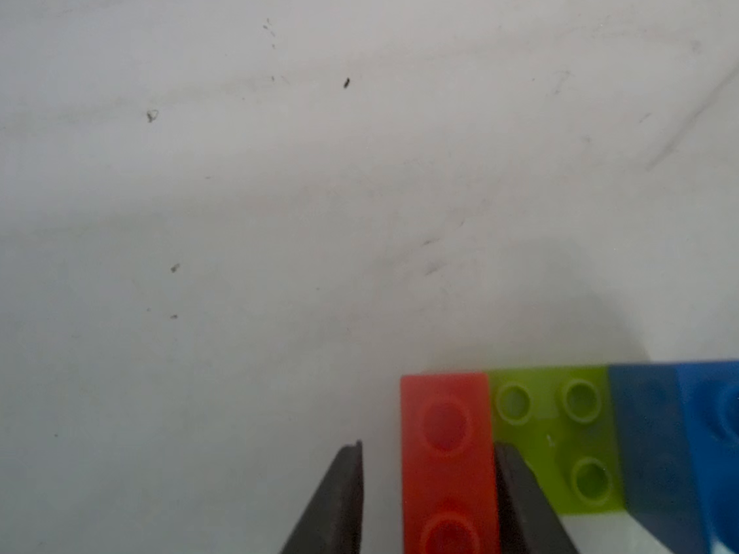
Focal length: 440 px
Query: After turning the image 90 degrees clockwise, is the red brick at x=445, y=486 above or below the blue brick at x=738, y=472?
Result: above
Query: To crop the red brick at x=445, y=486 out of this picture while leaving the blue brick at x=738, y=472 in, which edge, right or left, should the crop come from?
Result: left
